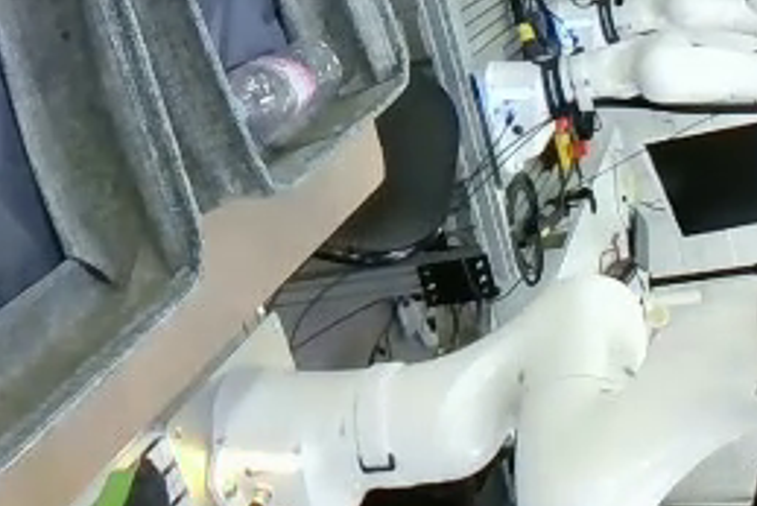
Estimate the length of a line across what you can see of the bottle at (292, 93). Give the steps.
True size ≈ 5.8 cm
Edge pixels: (272, 53), (306, 121)
Apparent size = √((306 - 272)² + (121 - 53)²) = 76 px
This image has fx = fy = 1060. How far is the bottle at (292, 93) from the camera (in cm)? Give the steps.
Distance = focal length · true size / apparent size = 1060 · 5.8 / 76 = 80.9 cm
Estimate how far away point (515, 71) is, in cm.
201.8
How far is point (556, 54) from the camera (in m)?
2.132
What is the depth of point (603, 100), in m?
2.002
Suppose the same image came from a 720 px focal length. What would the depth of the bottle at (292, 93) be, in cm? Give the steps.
Distance = focal length · true size / apparent size = 720 · 5.8 / 76 = 54.9 cm
